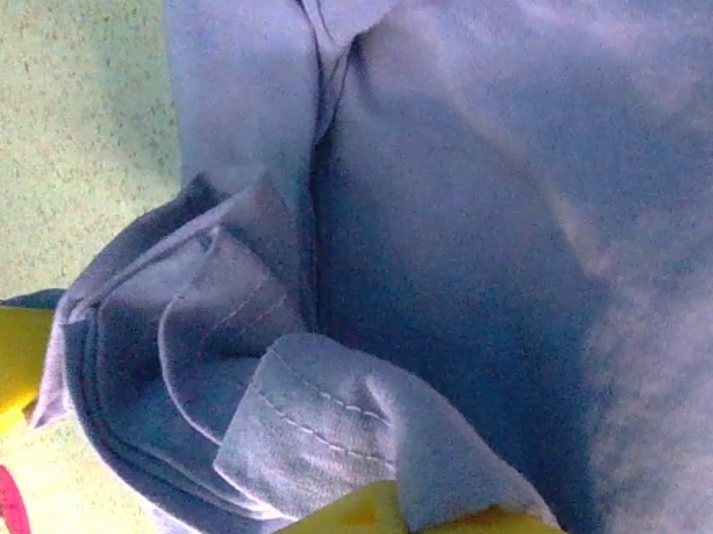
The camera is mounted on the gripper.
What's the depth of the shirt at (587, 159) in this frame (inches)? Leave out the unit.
5.2
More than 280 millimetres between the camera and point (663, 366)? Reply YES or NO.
NO
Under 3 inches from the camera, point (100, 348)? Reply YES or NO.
NO
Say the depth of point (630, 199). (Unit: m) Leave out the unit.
0.127
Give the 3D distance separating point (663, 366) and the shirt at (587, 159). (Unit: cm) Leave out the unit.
4.6
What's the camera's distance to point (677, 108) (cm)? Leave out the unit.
11.8
